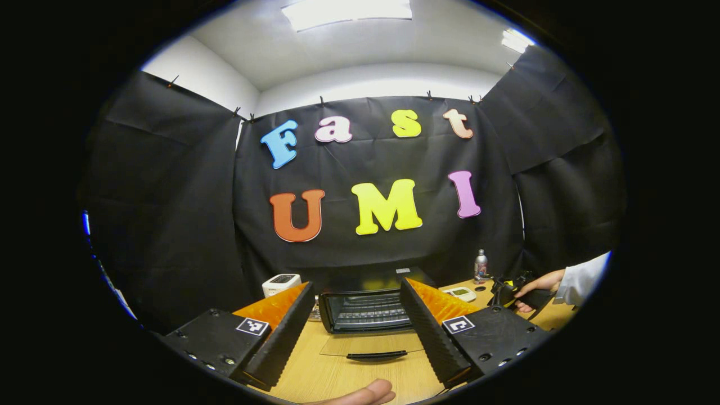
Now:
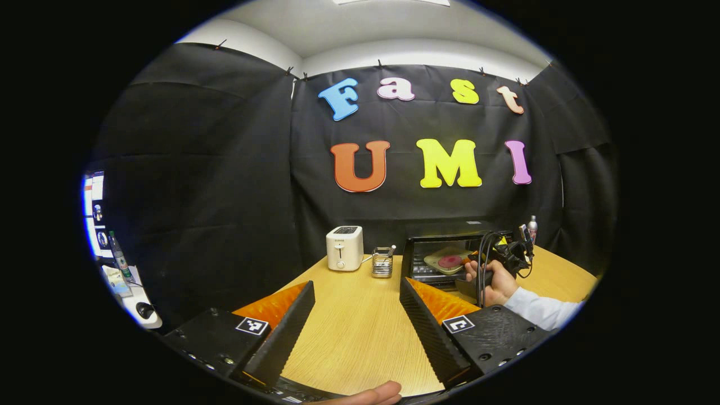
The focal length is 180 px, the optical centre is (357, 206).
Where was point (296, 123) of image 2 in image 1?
[240, 171]
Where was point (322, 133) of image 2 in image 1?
[262, 182]
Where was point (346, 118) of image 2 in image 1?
[285, 166]
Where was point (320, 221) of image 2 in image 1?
[265, 267]
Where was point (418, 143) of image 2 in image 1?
[353, 188]
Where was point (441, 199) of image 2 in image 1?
[378, 244]
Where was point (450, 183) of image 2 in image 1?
[387, 228]
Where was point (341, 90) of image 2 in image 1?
[281, 134]
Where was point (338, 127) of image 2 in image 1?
[277, 175]
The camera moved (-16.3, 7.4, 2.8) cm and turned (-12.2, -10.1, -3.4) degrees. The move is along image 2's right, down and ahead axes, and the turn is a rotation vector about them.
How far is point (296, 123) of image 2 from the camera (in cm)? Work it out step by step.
Match in image 1: (240, 171)
Lens distortion: too large to triangulate
Estimated depth ~ 88.4 cm
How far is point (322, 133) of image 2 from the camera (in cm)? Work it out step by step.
Match in image 1: (262, 182)
Lens distortion: too large to triangulate
Estimated depth ~ 91.8 cm
